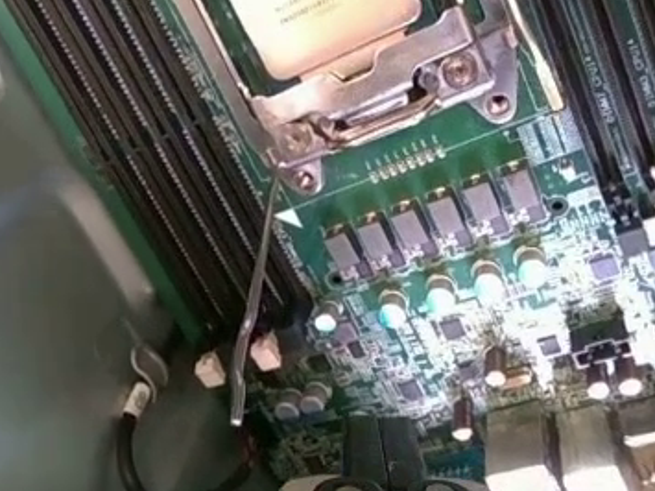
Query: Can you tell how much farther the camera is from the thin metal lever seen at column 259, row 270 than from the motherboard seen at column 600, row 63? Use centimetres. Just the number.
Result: 3.3
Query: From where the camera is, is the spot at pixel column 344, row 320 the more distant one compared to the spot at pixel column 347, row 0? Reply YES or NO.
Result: YES
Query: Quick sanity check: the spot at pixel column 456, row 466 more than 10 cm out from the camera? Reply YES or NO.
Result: YES
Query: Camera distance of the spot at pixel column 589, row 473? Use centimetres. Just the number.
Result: 20.1
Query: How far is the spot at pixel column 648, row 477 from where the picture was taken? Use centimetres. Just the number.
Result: 20.8
